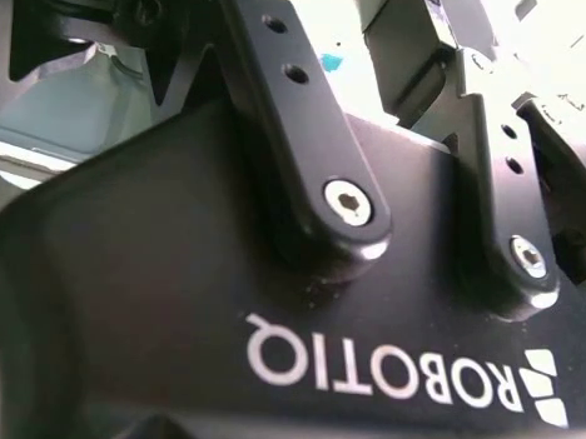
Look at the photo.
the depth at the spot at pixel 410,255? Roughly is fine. I'd estimate 0.09 m.
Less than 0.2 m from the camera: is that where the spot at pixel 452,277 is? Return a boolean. True
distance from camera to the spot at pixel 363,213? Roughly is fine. It's 0.08 m away.
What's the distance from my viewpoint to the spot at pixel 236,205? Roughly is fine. It's 0.08 m away.
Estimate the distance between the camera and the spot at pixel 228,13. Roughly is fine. 0.10 m or so.
